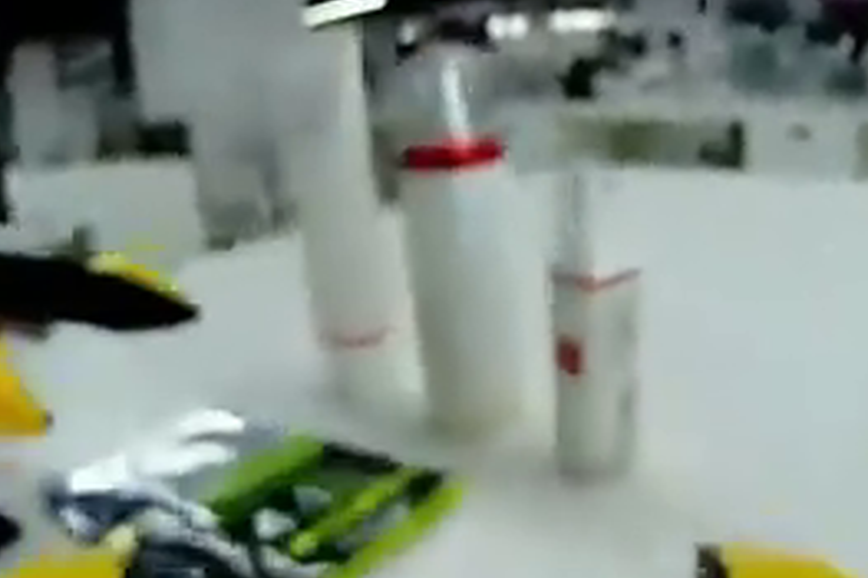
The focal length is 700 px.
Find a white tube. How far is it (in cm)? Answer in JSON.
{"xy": [321, 120], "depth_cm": 34.3}
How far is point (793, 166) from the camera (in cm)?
213.0
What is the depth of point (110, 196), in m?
2.136
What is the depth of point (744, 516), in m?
0.223
